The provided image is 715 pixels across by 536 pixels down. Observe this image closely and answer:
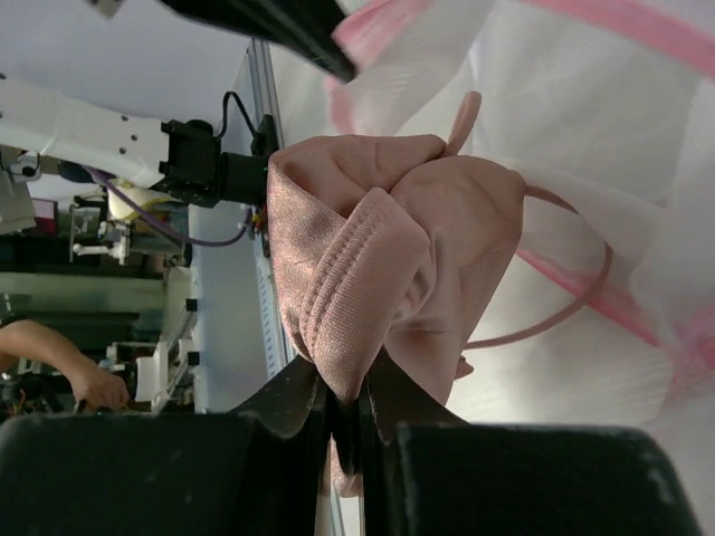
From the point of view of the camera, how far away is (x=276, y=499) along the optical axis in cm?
3.8

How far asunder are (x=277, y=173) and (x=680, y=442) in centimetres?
18.0

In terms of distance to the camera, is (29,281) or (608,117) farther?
(29,281)

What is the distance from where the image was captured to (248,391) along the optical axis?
620mm

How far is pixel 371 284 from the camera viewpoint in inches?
3.69

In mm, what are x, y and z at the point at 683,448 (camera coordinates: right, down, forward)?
(125, 68, 166)

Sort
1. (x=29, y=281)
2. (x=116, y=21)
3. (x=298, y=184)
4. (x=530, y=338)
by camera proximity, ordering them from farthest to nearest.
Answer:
1. (x=29, y=281)
2. (x=116, y=21)
3. (x=530, y=338)
4. (x=298, y=184)

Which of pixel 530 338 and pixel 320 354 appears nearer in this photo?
pixel 320 354

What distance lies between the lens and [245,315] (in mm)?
653

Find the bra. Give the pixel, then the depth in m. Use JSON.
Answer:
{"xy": [380, 256], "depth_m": 0.095}

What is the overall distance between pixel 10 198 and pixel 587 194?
1.064 metres

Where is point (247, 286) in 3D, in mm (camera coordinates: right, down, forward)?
(-165, 22, 656)

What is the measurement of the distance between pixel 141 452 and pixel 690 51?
0.224 m

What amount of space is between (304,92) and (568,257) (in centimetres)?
40.4

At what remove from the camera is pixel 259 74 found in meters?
0.675

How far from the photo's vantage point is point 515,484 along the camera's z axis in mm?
31

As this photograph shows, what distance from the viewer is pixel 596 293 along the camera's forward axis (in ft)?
0.649

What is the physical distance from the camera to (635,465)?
0.106 ft
